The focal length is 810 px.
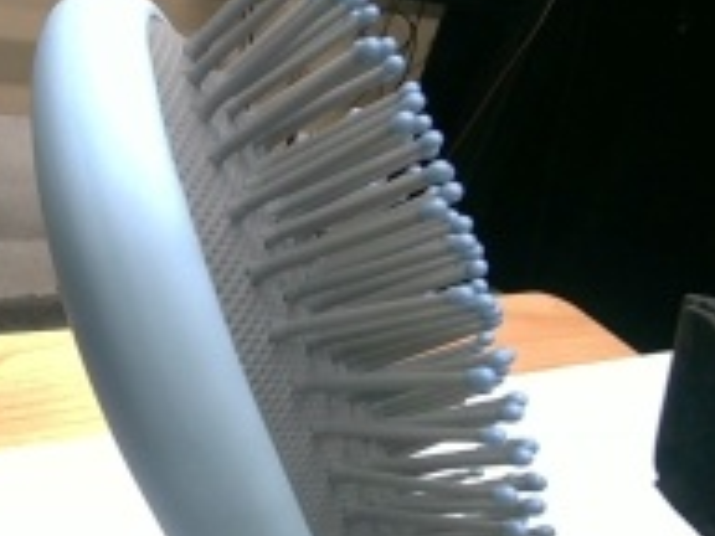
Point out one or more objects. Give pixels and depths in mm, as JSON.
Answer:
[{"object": "pale blue hairbrush", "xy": [191, 392], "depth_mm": 66}]

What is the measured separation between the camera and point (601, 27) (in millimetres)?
1381

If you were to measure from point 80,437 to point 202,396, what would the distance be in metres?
0.283

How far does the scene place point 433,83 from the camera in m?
1.416

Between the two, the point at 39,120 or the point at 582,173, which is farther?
the point at 582,173

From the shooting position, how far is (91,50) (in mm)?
69

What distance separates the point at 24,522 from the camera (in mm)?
255

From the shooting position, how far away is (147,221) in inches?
2.50

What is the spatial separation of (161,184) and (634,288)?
150.8cm

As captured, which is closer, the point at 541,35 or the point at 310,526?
the point at 310,526

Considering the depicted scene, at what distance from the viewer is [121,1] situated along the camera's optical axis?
0.075 m

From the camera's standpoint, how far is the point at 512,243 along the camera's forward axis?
1546mm

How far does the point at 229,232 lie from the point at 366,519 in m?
0.028

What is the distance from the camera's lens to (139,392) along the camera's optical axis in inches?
2.58

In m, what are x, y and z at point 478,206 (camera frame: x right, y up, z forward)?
(0.200, 0.106, 1.474)

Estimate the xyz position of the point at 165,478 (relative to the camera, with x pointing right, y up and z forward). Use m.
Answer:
(-0.017, -0.019, 0.069)

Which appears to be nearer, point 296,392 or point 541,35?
point 296,392

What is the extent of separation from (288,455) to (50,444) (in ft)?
0.810
